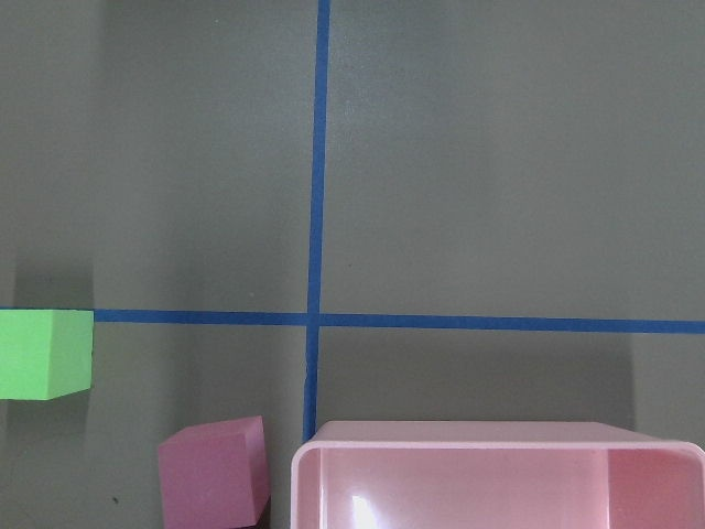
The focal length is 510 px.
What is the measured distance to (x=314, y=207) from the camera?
0.42 m

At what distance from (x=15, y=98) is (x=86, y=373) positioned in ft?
0.78

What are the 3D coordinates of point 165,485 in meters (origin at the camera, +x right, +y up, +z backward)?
(-0.126, -0.150, -0.342)

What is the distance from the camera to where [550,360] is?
40.6 centimetres

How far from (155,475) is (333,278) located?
0.21m

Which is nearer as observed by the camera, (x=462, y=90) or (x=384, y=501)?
(x=384, y=501)

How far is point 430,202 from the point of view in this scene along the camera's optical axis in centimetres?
41.7

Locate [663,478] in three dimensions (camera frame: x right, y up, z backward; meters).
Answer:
(0.207, -0.144, -0.336)

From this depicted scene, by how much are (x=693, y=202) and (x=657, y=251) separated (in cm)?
5.3

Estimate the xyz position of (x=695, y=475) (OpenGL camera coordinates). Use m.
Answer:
(0.210, -0.130, -0.309)

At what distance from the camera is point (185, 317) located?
408mm

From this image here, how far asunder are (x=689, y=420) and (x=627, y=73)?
0.29m

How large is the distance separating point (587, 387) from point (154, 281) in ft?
1.17

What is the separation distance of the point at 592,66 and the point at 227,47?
30.8 centimetres

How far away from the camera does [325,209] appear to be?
416 millimetres

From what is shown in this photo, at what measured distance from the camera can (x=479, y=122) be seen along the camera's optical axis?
1.388 feet

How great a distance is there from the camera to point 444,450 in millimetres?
397

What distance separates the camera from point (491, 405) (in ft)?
1.32

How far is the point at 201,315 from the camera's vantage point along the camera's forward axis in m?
0.41

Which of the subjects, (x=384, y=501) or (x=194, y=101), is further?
(x=194, y=101)
